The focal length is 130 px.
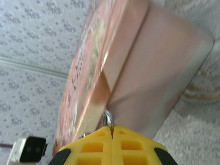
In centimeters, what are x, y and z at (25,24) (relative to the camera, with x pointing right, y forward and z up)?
(-32.5, 50.9, 22.3)

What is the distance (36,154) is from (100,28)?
246mm

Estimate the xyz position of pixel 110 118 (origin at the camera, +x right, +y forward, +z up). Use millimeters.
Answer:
(0, 92, -25)

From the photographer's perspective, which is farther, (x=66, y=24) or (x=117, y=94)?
(x=66, y=24)

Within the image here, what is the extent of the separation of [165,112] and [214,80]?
0.05 m

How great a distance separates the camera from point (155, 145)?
0.07 meters

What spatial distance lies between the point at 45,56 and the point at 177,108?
2.318 feet

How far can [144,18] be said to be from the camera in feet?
0.26

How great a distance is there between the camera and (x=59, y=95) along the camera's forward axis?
78.3cm

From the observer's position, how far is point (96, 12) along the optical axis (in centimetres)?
14.8

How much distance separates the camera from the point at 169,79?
0.10 m

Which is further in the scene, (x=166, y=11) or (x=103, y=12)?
(x=103, y=12)

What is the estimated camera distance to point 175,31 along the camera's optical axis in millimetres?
86

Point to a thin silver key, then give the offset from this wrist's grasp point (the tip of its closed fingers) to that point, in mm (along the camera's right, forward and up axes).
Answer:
(109,118), offset (-2, -1, 11)

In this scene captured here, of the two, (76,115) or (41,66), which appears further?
(41,66)

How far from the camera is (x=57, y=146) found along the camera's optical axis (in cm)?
18.7

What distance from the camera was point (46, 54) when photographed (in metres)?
0.67

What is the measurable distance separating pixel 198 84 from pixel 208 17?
0.203ft
